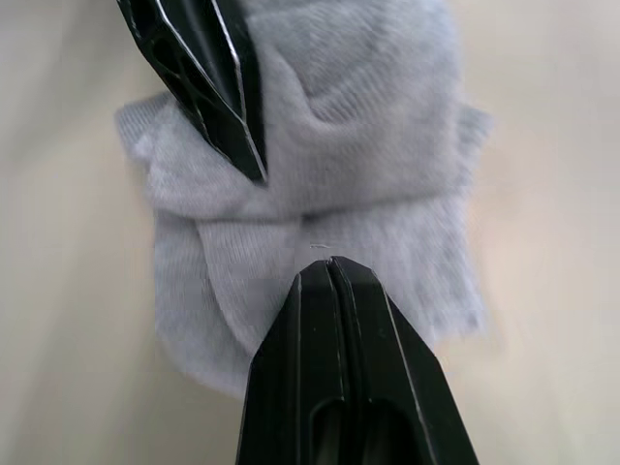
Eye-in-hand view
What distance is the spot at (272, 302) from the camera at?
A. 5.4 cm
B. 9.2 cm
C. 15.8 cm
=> B
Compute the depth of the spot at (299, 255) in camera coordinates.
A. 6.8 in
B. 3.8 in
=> B
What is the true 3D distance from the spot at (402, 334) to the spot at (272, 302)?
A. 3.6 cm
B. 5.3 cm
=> A
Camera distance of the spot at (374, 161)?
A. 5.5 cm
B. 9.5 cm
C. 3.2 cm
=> B
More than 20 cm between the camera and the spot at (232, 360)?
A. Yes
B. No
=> B
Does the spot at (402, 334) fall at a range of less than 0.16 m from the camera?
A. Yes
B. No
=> A
